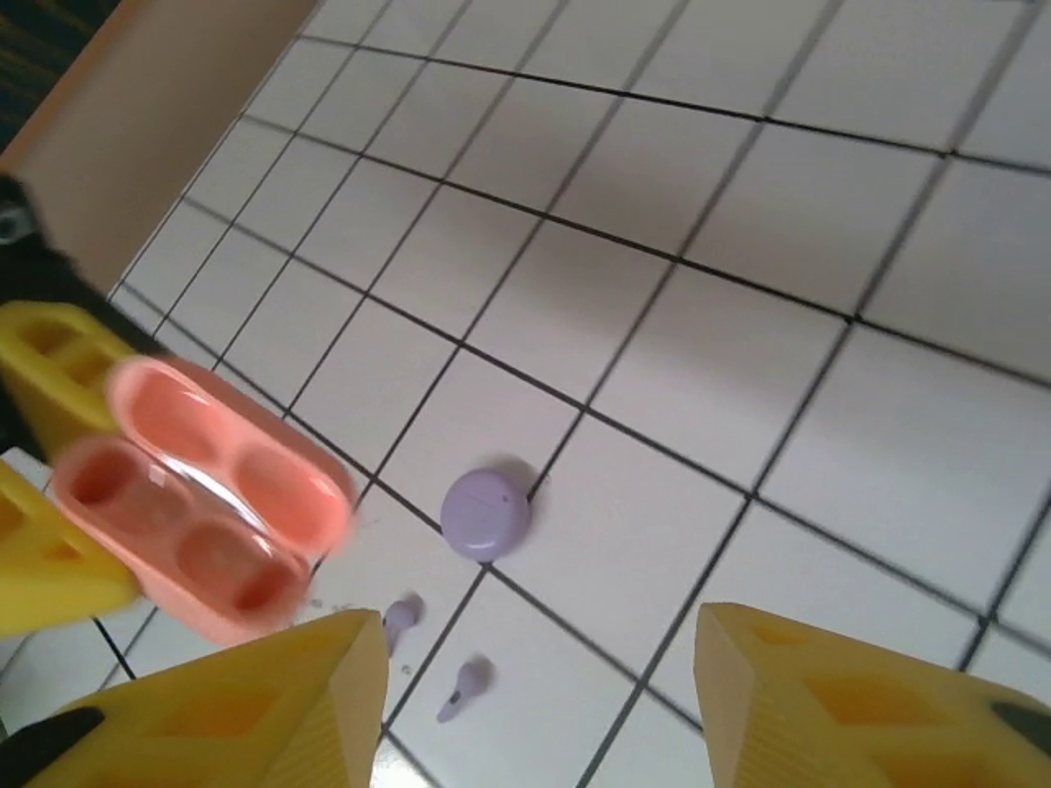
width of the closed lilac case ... 1.9 inches
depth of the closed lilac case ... 13.3 inches
